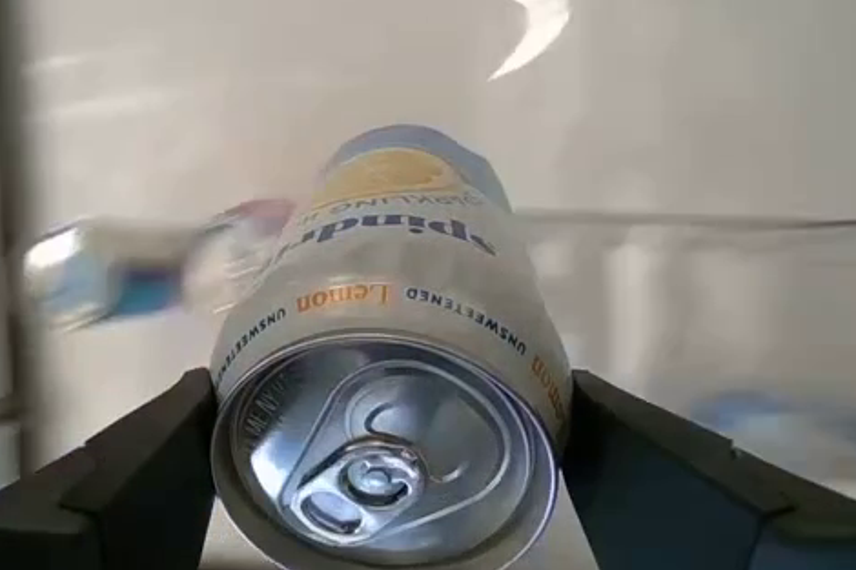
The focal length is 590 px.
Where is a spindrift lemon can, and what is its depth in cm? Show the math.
Pixel: (387, 403)
Edge pixels: (210, 366), (567, 360)
Size in the image = √((567 - 210)² + (366 - 360)²) = 357 px
Actual size ≈ 5.8 cm
Depth = focal length × actual size / size in the image = 590 × 5.8 / 357 = 9.6 cm
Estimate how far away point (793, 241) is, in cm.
32.5
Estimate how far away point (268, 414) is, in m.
0.093
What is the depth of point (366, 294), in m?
0.086
